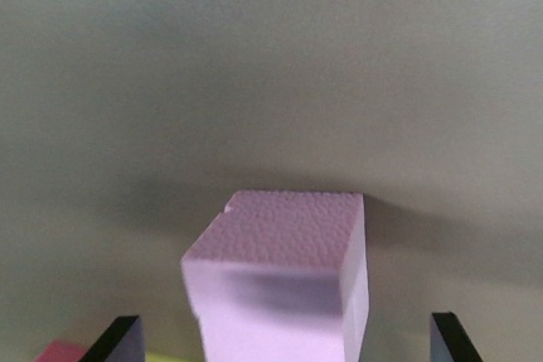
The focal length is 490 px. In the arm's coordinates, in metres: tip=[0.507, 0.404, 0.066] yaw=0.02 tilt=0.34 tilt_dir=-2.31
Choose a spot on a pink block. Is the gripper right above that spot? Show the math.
Pink block: pixel (276, 274)
Where the gripper would land: (295, 304)
Offset right in the picture ≈ -0.007 m
Offset up in the picture ≈ 0.012 m
Picture right, in the arm's axes = (cos(yaw), sin(yaw)) = (cos(0.02), sin(0.02)) = (1.000, 0.020)
Picture up, in the arm's axes = (-sin(yaw), cos(yaw)) = (-0.020, 1.000)
Move = offset right * picture right + offset up * picture up = -0.007 * (1.000, 0.020) + 0.012 * (-0.020, 1.000) = (-0.007, 0.012) m
New position = tip + move = (0.507, 0.404) + (-0.007, 0.012) = (0.500, 0.416) m
Distance to move = sqrt((-0.007)^2 + 0.012^2) = 0.014 m
Lined up (within 0.02 m)? 0.014 < 0.02, so yes
